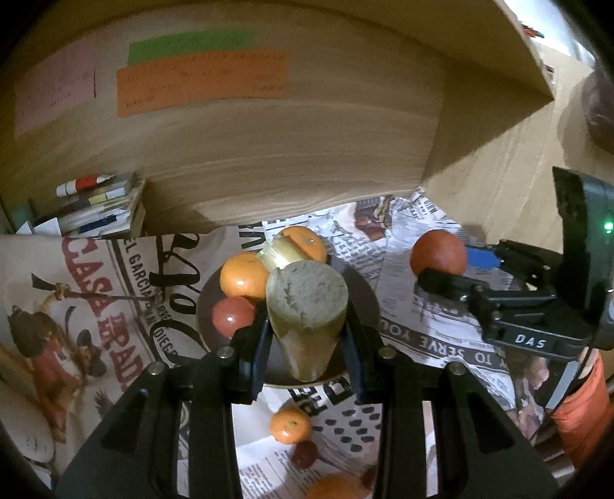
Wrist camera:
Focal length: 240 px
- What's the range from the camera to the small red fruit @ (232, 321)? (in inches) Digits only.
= 7.5
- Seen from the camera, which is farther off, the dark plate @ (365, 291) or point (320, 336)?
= dark plate @ (365, 291)
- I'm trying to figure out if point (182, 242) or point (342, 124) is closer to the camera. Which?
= point (182, 242)
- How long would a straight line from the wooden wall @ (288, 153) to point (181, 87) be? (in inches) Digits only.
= 6.7
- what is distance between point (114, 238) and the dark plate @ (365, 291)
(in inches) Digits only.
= 10.6
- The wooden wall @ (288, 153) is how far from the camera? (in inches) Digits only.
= 12.1
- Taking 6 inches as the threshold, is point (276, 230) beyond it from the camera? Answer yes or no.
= yes
